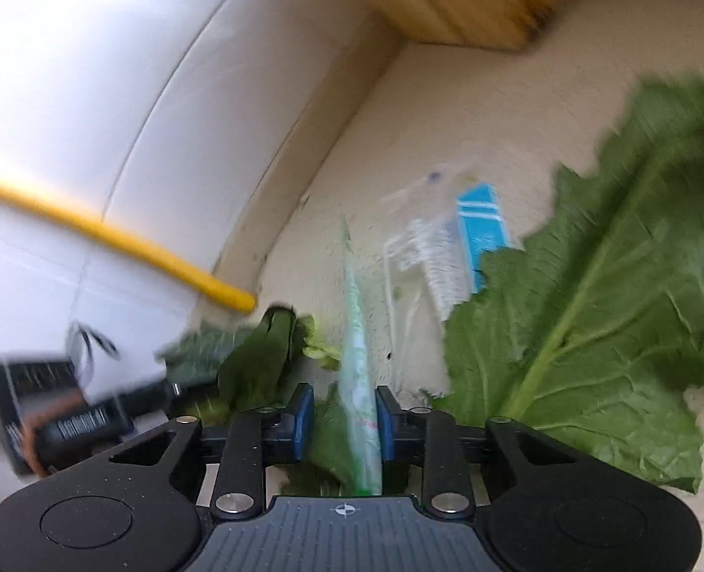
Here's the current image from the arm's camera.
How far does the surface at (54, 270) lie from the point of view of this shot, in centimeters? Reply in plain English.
From the viewpoint of this photo, the surface at (54, 270) is 28.9 centimeters away.

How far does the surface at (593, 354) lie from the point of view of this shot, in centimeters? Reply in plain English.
From the viewpoint of this photo, the surface at (593, 354) is 8.7 centimeters away.

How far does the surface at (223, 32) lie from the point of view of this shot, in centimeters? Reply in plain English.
From the viewpoint of this photo, the surface at (223, 32) is 26.5 centimeters away.

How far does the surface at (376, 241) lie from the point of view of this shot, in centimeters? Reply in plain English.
From the viewpoint of this photo, the surface at (376, 241) is 23.1 centimeters away.

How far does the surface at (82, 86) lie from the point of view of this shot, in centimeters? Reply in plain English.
From the viewpoint of this photo, the surface at (82, 86) is 23.2 centimeters away.

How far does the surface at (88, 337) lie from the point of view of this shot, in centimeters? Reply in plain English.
From the viewpoint of this photo, the surface at (88, 337) is 33.2 centimeters away.

